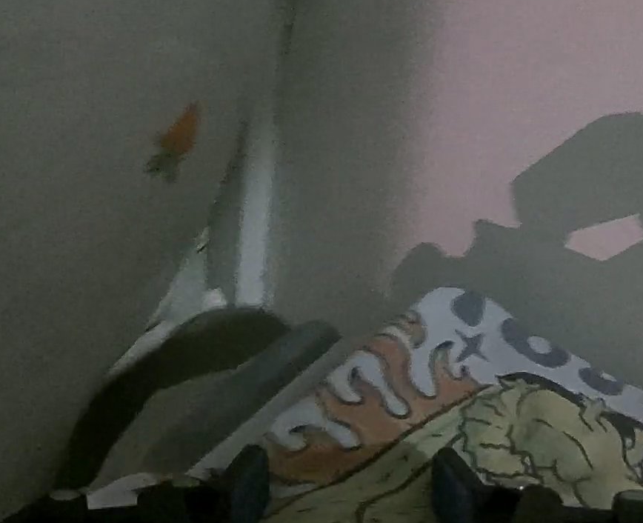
Prompt: What's the range from the camera to the spot at x=524, y=50? No need to be exact. Spell it out.
Response: twenty-two centimetres

Prompt: What's the range from the camera to the spot at x=490, y=522? No need to be exact. Spell it out.
Response: nine centimetres

Prompt: What's the range from the camera to the spot at x=490, y=125? No need to be exact. Spell it out.
Response: twenty-four centimetres

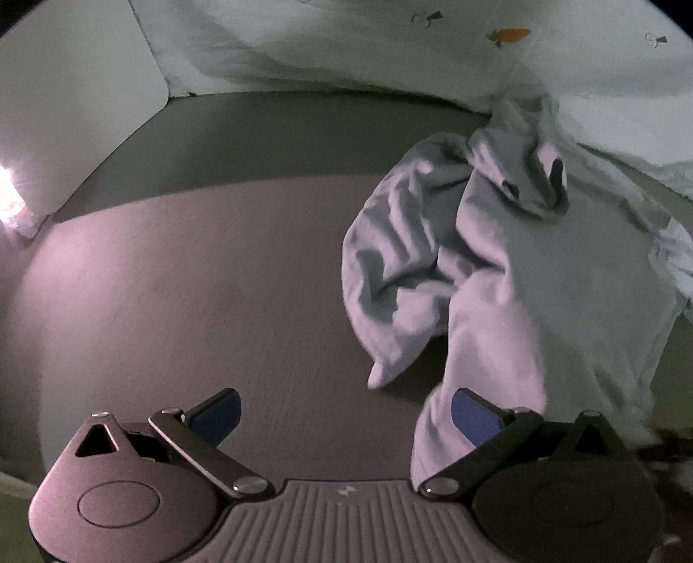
Prompt: What's the range from the camera to the spot at x=69, y=245? No need to be exact. Spell it out.
Response: thirty-two centimetres

Prompt: What's the range from the camera to the spot at x=386, y=77? No need to be exact. Spell it out.
Response: forty-three centimetres

Prompt: What's the range from the camera to the spot at x=178, y=516? No need to be exact. Spell it out.
Response: five centimetres

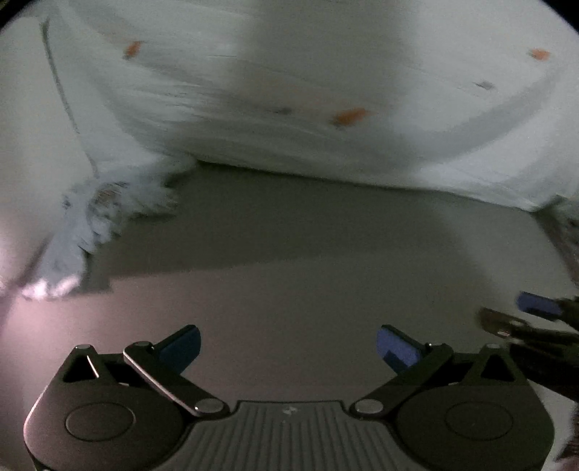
Prompt: What's the range from the camera to the spot at x=242, y=274? No need to be exact. Spell it out.
Response: thirty-eight centimetres

Prompt: What's the range from the camera to the spot at x=163, y=388? No need to be exact. Spell it out.
Response: seven centimetres

Prompt: What's the range from the camera to the spot at x=75, y=204? No need to be exact. Spell it out.
Response: forty-seven centimetres

